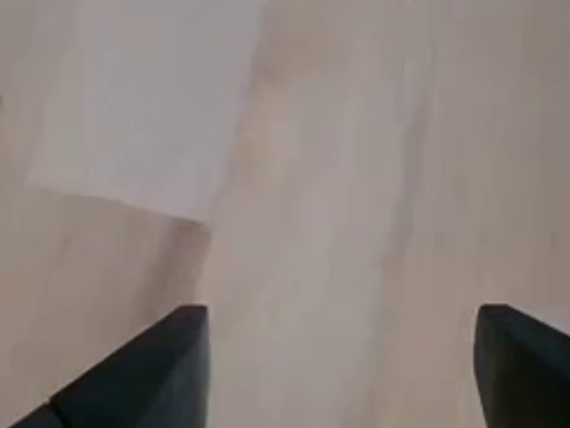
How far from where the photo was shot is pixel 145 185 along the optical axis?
6.74 inches

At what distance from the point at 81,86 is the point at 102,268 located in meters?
0.044

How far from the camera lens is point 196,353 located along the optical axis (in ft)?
0.306

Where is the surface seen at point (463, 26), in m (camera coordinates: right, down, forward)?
(0.046, -0.048, 0.191)

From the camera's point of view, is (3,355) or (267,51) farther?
(267,51)

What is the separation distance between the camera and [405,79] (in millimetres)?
185

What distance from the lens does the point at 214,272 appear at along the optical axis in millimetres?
168

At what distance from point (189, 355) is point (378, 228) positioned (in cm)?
9.3

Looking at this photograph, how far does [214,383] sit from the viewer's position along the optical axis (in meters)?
0.162

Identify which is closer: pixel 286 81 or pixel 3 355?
pixel 3 355

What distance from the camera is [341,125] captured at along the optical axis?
0.180 metres

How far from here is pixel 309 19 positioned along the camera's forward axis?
0.611ft

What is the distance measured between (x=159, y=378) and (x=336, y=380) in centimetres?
9.1

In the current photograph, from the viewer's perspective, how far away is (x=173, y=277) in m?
0.167

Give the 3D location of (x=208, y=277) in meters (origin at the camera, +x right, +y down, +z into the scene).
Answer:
(-0.017, 0.014, 0.168)

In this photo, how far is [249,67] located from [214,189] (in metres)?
0.032

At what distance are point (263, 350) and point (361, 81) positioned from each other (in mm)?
70

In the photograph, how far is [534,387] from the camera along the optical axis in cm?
8.6

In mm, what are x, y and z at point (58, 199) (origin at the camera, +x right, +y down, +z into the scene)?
(-51, -3, 168)

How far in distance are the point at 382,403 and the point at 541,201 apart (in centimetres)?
6.3

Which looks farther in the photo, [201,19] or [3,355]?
[201,19]
